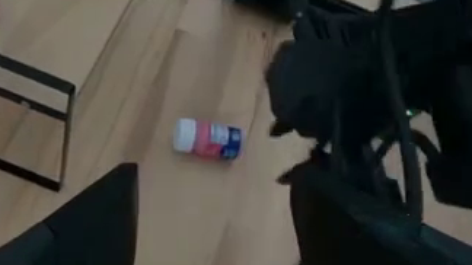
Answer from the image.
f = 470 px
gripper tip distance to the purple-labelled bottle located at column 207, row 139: 44 centimetres.
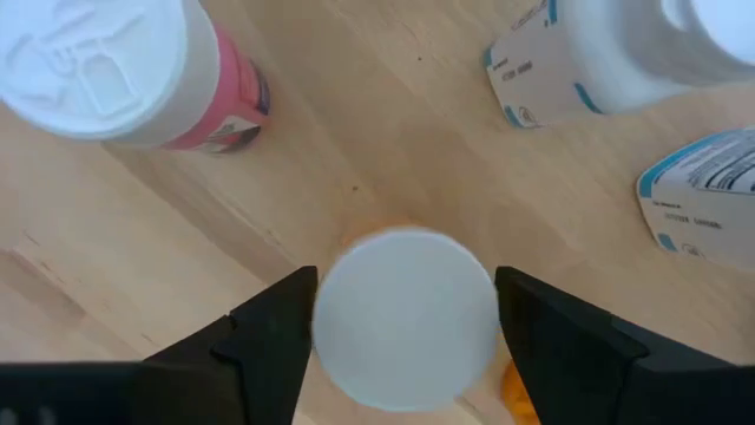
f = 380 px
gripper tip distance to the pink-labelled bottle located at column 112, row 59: 8 centimetres.
